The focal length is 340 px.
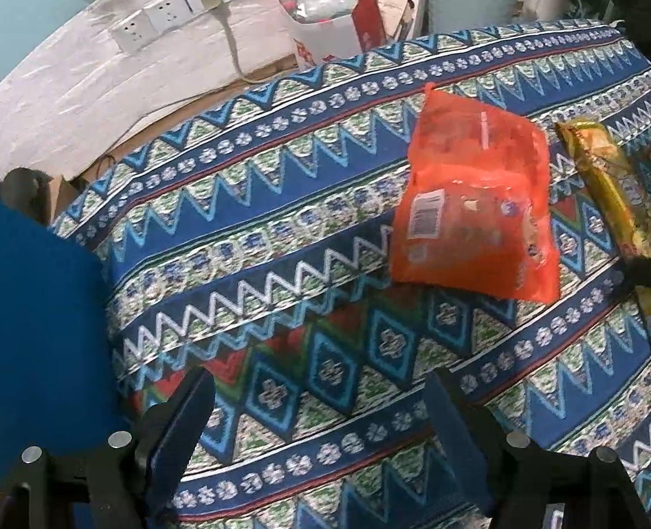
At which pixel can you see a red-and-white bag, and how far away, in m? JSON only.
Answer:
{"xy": [331, 31], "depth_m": 0.505}

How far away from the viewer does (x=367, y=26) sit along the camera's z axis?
0.523m

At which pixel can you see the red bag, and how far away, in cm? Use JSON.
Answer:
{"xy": [474, 218], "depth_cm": 17.5}

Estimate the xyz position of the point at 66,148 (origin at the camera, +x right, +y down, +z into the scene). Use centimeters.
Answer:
(-66.5, -31.1, 64.9)

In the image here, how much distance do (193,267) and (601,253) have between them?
28.0 centimetres

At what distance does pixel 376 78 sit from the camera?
0.740ft

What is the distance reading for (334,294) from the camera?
0.191m

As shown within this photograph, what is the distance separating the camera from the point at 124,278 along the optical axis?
197 mm

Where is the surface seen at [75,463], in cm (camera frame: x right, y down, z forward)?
(-6.3, 4.9, 5.6)

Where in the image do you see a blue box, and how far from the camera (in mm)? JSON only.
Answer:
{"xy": [34, 328], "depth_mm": 129}

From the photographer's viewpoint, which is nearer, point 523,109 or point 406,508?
point 406,508

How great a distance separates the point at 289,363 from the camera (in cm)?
17.6

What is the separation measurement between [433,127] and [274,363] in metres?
0.178

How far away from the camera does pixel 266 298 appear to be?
0.190 metres

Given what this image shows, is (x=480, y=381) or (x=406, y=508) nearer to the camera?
(x=406, y=508)

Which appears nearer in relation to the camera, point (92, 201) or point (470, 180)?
point (470, 180)

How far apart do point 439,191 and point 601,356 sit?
0.152m

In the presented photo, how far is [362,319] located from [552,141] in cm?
21.2

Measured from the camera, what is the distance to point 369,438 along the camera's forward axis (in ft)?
0.526

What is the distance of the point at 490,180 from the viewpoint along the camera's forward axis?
0.179m
